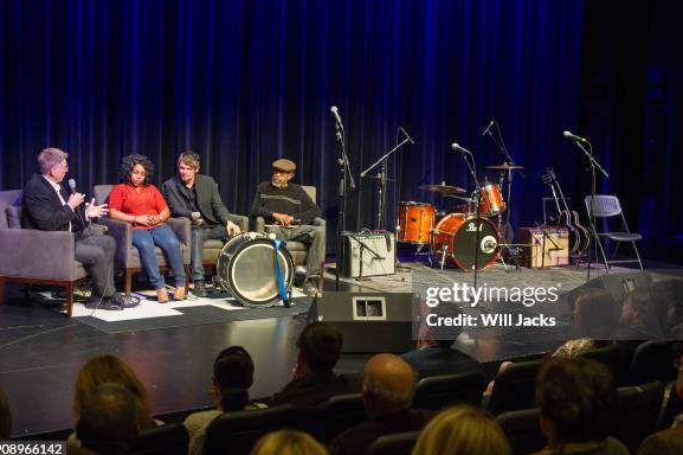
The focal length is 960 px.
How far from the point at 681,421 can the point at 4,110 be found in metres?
6.22

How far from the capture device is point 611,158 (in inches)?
437

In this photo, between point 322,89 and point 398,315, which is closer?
point 398,315

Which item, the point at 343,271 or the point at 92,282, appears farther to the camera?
the point at 343,271

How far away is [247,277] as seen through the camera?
709 centimetres

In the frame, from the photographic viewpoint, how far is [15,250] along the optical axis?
21.7ft

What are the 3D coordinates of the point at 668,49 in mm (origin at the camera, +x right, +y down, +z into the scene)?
(3722, -2029, 10864)

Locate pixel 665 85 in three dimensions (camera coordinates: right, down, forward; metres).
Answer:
(3.73, -1.63, 10.97)

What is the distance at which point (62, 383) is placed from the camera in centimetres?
487

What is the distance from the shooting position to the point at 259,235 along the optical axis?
7.10 metres

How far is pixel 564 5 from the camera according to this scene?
11.0m

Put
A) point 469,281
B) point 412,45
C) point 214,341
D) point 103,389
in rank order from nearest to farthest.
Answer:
point 103,389 < point 214,341 < point 469,281 < point 412,45

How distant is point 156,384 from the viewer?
4902 millimetres

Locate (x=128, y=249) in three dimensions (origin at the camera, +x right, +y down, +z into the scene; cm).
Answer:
(-155, 16, 695)

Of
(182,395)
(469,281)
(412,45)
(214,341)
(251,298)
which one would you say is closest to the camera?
(182,395)

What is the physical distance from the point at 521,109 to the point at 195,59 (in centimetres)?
404

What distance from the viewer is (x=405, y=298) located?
17.0 feet

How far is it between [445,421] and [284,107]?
740 centimetres

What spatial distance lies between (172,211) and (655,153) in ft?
20.2

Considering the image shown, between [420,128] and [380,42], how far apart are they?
3.48 ft

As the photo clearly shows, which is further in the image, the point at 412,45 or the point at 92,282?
the point at 412,45

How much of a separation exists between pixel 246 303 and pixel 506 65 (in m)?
5.12

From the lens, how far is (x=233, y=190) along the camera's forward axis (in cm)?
908
